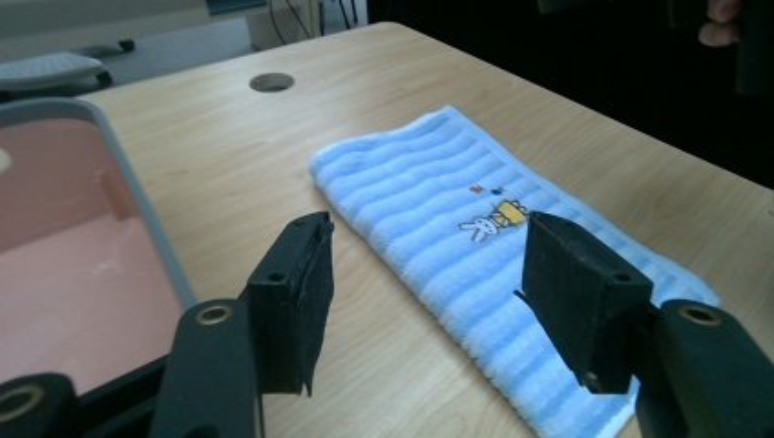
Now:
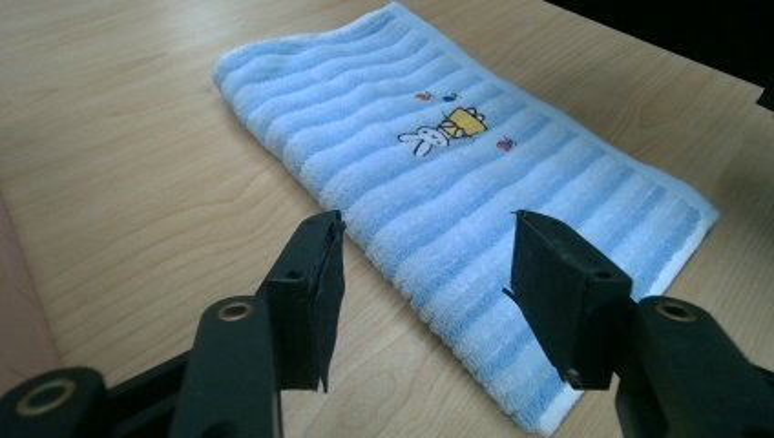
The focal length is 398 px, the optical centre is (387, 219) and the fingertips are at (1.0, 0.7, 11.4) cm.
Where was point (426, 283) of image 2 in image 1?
[488, 347]
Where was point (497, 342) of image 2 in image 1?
[545, 396]
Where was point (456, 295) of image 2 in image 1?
[512, 358]
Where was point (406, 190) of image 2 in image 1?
[469, 271]
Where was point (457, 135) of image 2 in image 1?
[504, 225]
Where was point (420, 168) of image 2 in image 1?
[478, 253]
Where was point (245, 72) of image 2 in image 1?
[337, 166]
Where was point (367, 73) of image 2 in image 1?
[430, 168]
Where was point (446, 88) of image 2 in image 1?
[493, 182]
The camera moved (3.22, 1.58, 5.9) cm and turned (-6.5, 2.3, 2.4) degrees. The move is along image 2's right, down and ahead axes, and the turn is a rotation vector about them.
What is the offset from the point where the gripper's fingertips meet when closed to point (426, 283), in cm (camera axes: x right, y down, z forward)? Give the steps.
In image 1: (488, 347)
Lens distortion: small
Corrected for the turn = (488, 347) rotated by (6.5, -2.3, -2.4) degrees = (473, 294)
Shift in x = 473 − 426 = 47 px
Pixels from centre = 473 − 387 = 86 px
Depth = (focal length × move right − pixels from centre × move ahead) / shift = (398 × 3.22 − 86 × 5.9) / 47 = (1281.56 − 507.4) / 47 = 774.16 / 47 = 16.5 cm
Right of the camera = (x − centre x) × depth / focal length = (426 − 387) × 16.5 / 398 = 1.6 cm
Down from the camera = (y − centre y) × depth / focal length = (283 − 219) × 16.5 / 398 = 2.7 cm
Offset = (right, down, depth) − fingertips = (1.6, 2.7, 16.5) − (1.0, 0.7, 11.4) = (0.6, 2.0, 5.1) cm
If I closed now, would that point be between the fingertips? no
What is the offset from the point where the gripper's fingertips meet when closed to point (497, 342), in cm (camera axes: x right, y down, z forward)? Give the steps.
In image 1: (545, 396)
Lens distortion: small
Corrected for the turn = (545, 396) rotated by (6.5, -2.3, -2.4) degrees = (527, 336)
Shift in x = 527 − 497 = 30 px
Pixels from centre = 527 − 387 = 140 px
Depth = (focal length × move right − pixels from centre × move ahead) / shift = (398 × 3.22 − 140 × 5.9) / 30 = (1281.56 − 826) / 30 = 455.56 / 30 = 15.2 cm
Right of the camera = (x − centre x) × depth / focal length = (497 − 387) × 15.2 / 398 = 4.2 cm
Down from the camera = (y − centre y) × depth / focal length = (342 − 219) × 15.2 / 398 = 4.7 cm
Offset = (right, down, depth) − fingertips = (4.2, 4.7, 15.2) − (1.0, 0.7, 11.4) = (3.2, 4.0, 3.8) cm
If I closed now, would that point be between the fingertips? no
